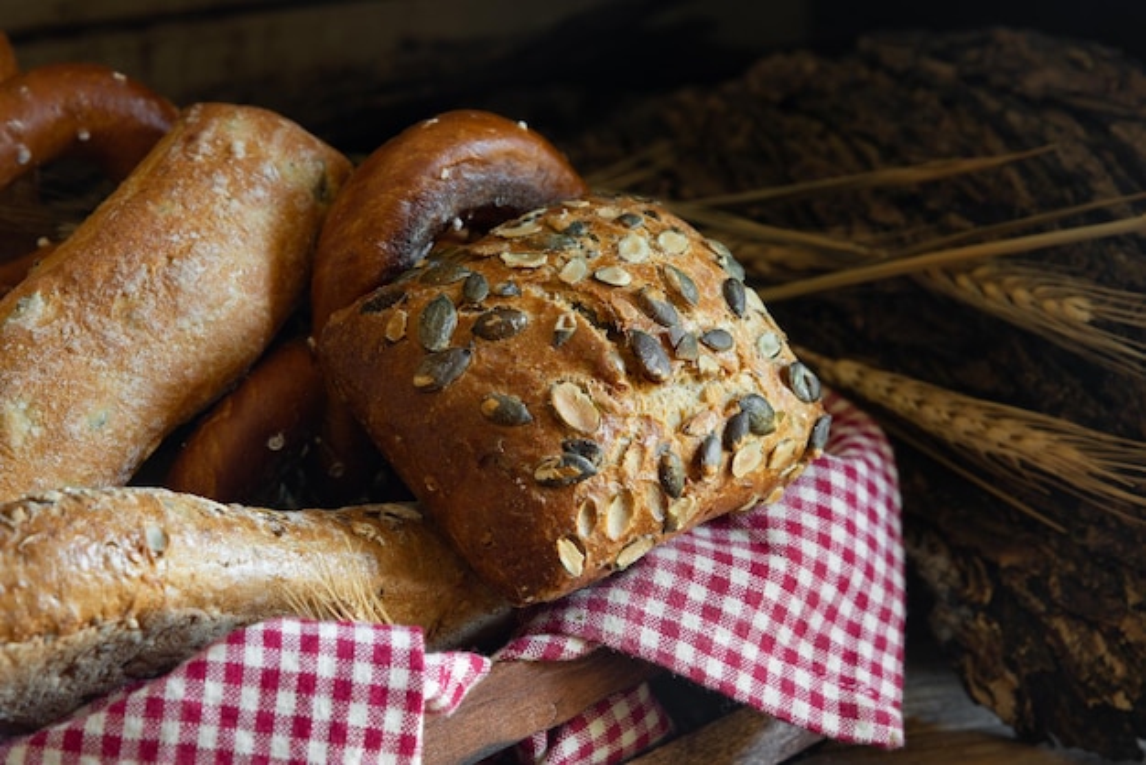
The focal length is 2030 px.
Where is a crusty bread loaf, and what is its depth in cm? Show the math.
Position in the image: (575, 390)
Endpoints: (330, 379), (817, 398)
Apparent span = sqrt((817 - 330)^2 + (398 - 379)^2) = 487 px
Actual span ≈ 10.2 cm
Distance = focal length * actual span / apparent span = 2030 * 10.2 / 487 = 42.5 cm
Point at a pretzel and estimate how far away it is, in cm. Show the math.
Position in the image: (410, 224)
Endpoints: (319, 469), (491, 114)
Apparent span = sqrt((491 - 319)^2 + (469 - 114)^2) = 394 px
Actual span ≈ 8.9 cm
Distance = focal length * actual span / apparent span = 2030 * 8.9 / 394 = 45.9 cm
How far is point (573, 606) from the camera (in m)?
0.436
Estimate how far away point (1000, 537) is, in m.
0.519
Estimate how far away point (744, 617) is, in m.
0.450
